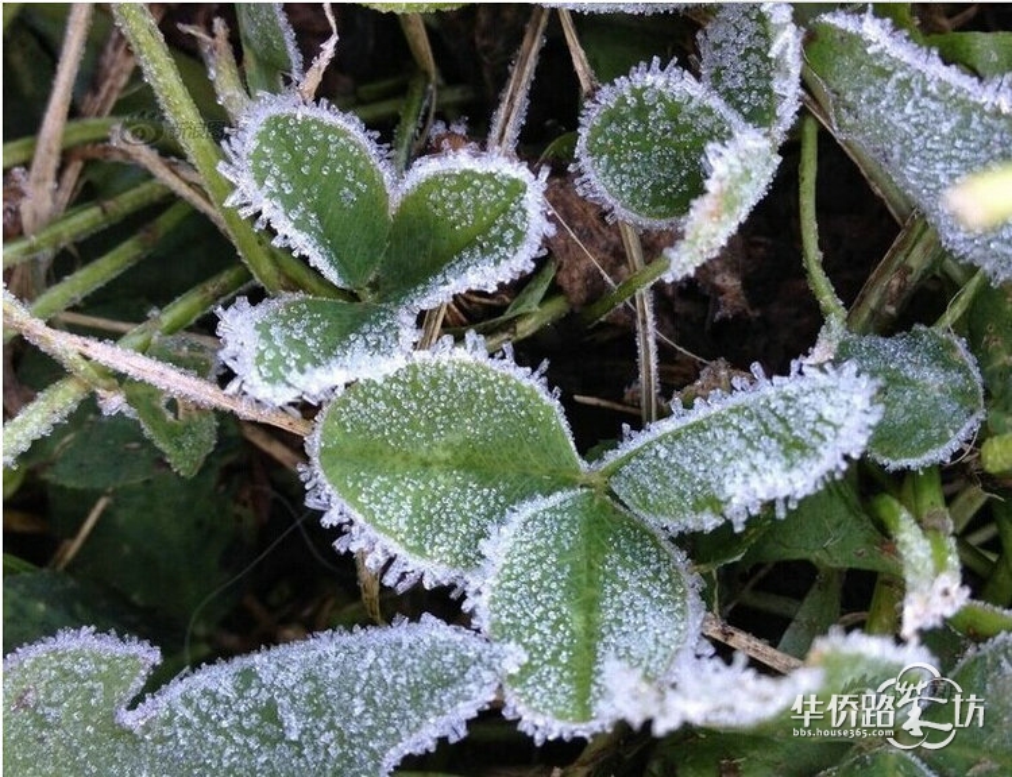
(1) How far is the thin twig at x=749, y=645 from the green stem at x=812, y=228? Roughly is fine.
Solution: Somewhere around 32 millimetres.
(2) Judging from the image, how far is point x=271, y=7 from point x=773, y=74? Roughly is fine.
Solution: approx 38 millimetres
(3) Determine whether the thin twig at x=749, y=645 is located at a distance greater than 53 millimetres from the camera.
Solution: Yep
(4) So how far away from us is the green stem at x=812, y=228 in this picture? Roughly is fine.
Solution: 127 millimetres.
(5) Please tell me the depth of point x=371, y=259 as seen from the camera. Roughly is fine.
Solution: About 121 millimetres.
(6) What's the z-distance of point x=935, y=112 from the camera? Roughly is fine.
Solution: Point x=935, y=112 sits about 112 millimetres away.
